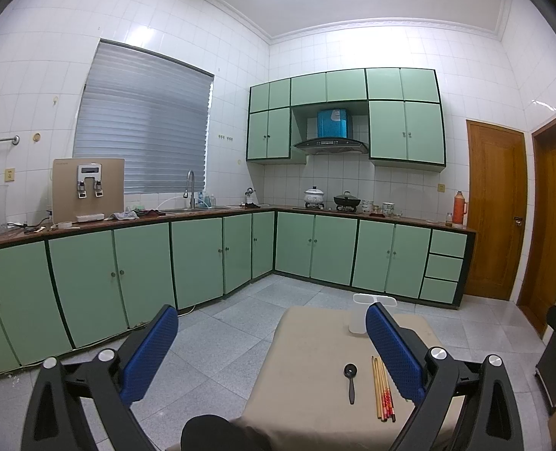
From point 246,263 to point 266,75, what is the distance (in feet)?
9.218

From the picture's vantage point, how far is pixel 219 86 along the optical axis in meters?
2.382

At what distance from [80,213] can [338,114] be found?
8.585 feet

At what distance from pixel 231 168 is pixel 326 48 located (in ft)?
7.278

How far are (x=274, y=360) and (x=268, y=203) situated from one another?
9.417 feet

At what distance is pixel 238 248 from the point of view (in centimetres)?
214.3

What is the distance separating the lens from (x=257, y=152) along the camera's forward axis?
2846mm

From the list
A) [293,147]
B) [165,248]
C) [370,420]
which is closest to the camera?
[370,420]

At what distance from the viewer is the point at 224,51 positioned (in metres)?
2.317

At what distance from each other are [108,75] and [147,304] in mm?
1929

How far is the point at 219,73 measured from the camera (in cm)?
233.0

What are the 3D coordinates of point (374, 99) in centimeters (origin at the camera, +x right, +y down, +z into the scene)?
(99.7, -130.6, 200.4)

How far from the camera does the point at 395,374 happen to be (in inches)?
3.09

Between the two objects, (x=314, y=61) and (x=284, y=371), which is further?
(x=314, y=61)

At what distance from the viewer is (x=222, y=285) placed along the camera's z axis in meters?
1.975

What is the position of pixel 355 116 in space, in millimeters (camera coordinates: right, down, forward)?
(956, -1356, 2550)

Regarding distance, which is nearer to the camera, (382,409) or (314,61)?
(382,409)

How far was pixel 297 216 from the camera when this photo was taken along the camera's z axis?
8.295 ft

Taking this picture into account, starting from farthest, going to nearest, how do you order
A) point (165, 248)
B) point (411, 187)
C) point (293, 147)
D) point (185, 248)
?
point (293, 147) > point (411, 187) > point (185, 248) > point (165, 248)

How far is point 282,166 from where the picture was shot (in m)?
3.182

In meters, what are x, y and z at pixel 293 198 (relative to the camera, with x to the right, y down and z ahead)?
(0.215, -0.358, 3.124)

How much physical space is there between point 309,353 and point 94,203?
150.5 cm

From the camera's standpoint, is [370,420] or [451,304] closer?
[370,420]
